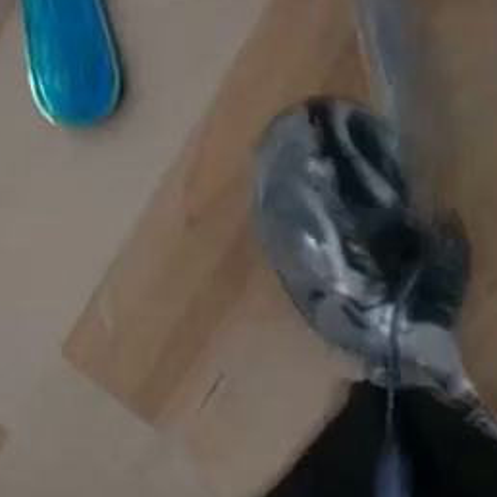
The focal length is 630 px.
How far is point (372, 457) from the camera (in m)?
0.078
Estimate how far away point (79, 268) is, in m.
0.134
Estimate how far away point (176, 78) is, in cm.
11.8
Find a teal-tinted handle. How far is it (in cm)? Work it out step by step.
Pixel: (72, 49)
Edges: (25, 47), (111, 36)
Apparent size = sqrt((111 - 25)^2 + (47 - 36)^2) = 87 px
True size: about 1.7 cm
Distance = focal length * true size / apparent size = 630 * 1.7 / 87 = 12.3 cm
